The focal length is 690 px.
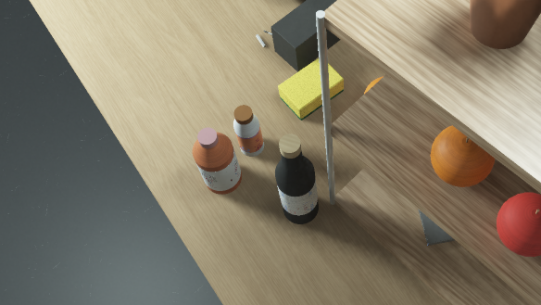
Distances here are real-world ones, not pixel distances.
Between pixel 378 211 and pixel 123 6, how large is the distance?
0.667 meters

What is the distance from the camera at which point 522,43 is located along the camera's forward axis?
2.206ft

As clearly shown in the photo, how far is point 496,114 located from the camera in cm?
63.9

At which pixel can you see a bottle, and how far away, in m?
(217, 161), 1.088 m

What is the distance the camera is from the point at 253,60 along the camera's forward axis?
4.279ft

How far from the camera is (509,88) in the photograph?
2.133ft

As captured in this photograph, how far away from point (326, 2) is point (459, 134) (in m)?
0.516

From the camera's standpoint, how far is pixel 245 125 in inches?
44.38

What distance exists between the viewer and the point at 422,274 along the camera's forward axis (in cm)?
106.4

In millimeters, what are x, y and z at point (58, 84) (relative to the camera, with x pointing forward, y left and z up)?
(2377, 709, 228)

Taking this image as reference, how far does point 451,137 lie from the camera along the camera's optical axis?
32.39 inches

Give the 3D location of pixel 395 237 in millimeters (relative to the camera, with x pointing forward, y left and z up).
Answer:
(1097, -201, -137)

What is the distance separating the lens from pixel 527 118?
634mm
